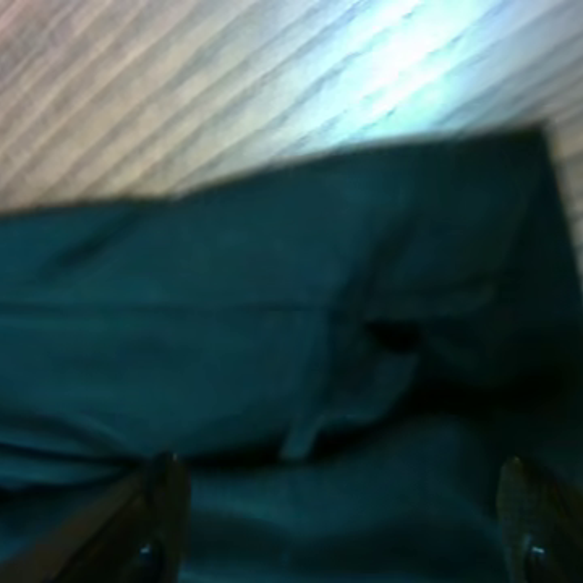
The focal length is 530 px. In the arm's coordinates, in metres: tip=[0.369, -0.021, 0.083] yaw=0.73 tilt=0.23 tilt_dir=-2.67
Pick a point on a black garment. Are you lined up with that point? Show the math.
Black garment: pixel (308, 326)
Spot straight below the gripper: (403, 292)
Error right in the image ≈ -0.034 m
Error up in the image ≈ -0.017 m
Image right, in the arm's axes = (cos(yaw), sin(yaw)) = (cos(0.73), sin(0.73)) = (0.745, 0.667)
Image up, in the arm's axes = (-sin(yaw), cos(yaw)) = (-0.667, 0.745)
Move = error right × image right + error up × image up = -0.034 × (0.745, 0.667) + (-0.017) × (-0.667, 0.745) = (-0.014, -0.035) m
Goal = tip + move = (0.369, -0.021) + (-0.014, -0.035) = (0.355, -0.056) m
Distance to move = √((-0.014)² + (-0.035)²) = 0.038 m
Lined up (within 0.02 m)? 0.038 ≥ 0.02, so no
